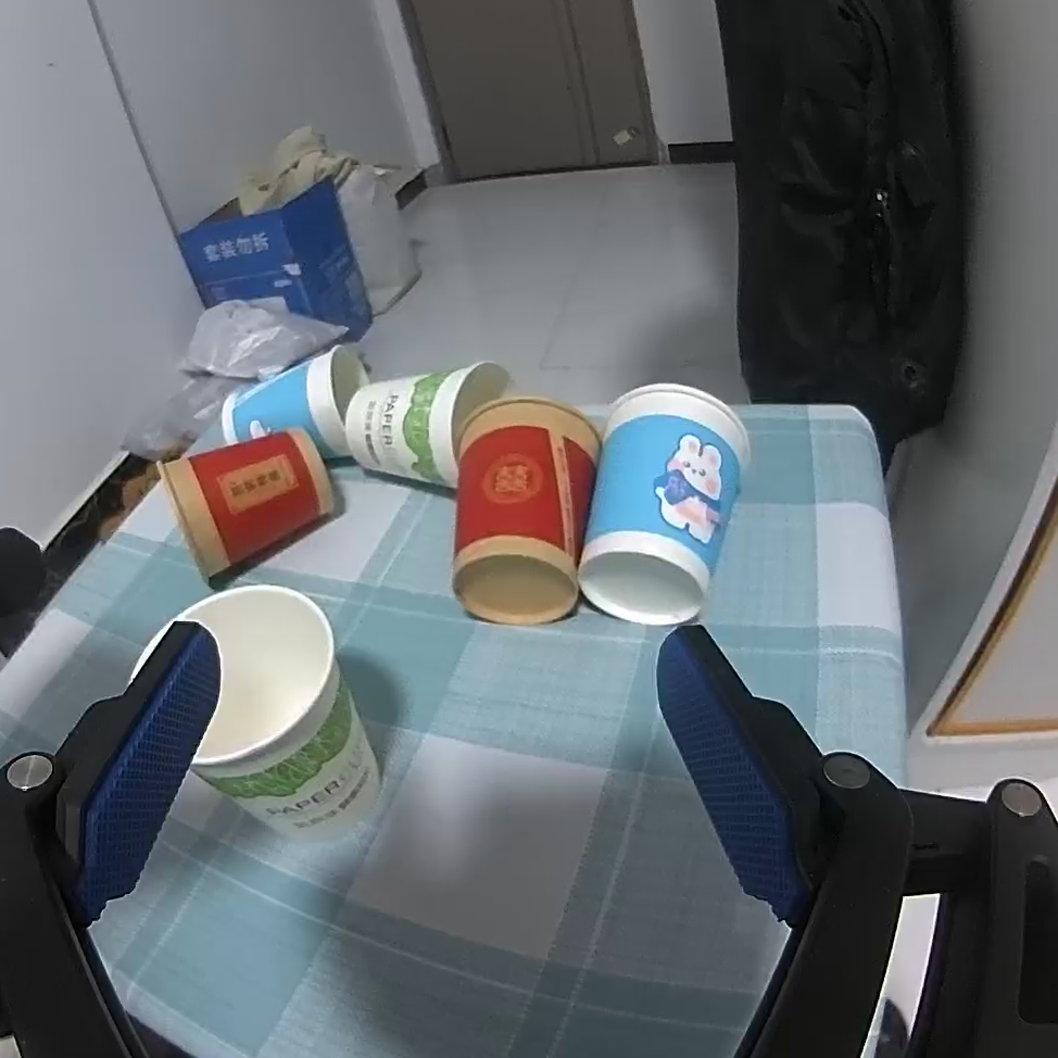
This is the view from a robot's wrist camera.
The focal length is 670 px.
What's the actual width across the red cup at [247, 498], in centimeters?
That'd be about 5.5 cm.
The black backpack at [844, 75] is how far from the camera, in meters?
Maybe 0.274 m.
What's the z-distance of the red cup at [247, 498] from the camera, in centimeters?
It's 31.6 cm away.
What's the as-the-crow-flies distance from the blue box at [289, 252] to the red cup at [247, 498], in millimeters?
Around 1015 mm.
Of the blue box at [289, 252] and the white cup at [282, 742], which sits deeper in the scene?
The farther one is the blue box.
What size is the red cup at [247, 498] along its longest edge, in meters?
close to 0.079 m
